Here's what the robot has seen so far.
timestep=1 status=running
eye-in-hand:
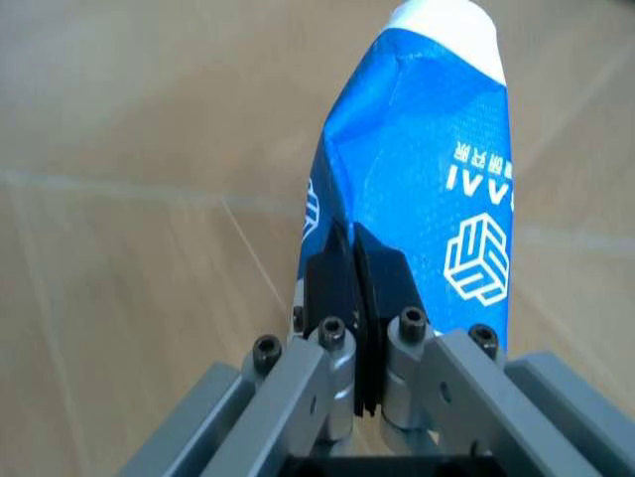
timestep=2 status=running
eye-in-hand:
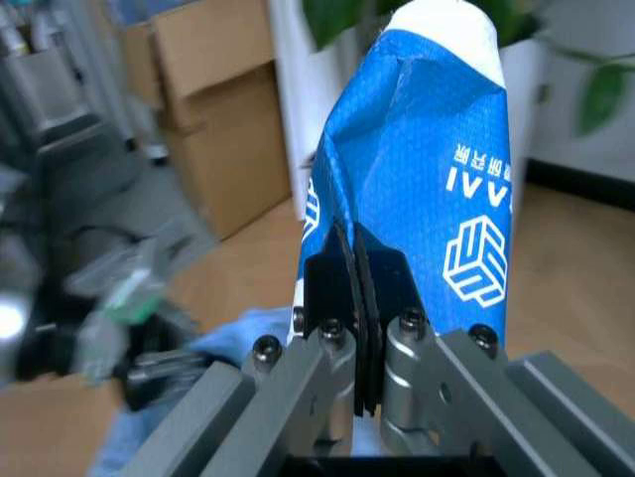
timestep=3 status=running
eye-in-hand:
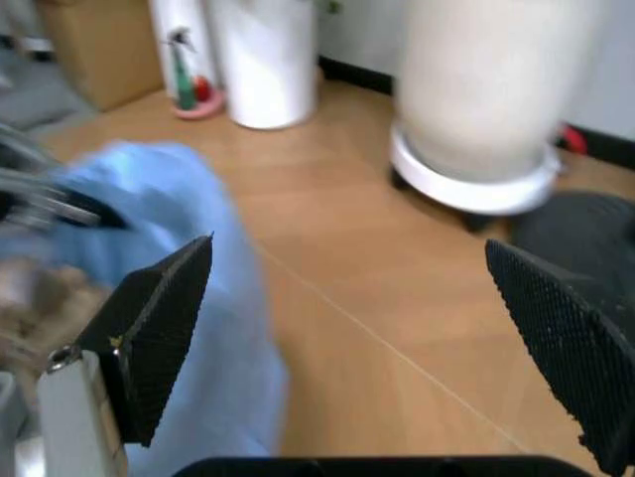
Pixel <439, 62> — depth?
25.2 in.
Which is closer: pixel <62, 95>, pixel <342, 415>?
Pixel <342, 415>.
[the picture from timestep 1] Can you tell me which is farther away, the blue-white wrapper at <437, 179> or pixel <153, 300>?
Pixel <153, 300>.
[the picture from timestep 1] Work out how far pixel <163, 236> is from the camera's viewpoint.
10.2 in.
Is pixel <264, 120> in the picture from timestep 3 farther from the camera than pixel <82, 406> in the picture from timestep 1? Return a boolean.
True
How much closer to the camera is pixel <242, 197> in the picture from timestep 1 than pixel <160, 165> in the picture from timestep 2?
55.7 in.
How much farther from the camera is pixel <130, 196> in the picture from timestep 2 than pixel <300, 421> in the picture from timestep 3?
38.6 in.
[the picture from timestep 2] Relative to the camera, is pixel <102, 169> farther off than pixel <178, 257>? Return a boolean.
True
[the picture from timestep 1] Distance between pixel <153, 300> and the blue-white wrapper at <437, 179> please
8.2 in.
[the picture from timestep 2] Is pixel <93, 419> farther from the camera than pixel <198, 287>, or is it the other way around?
Pixel <198, 287>.
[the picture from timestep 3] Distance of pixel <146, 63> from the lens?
54.8 in.
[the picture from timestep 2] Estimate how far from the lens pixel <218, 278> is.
39.8 in.
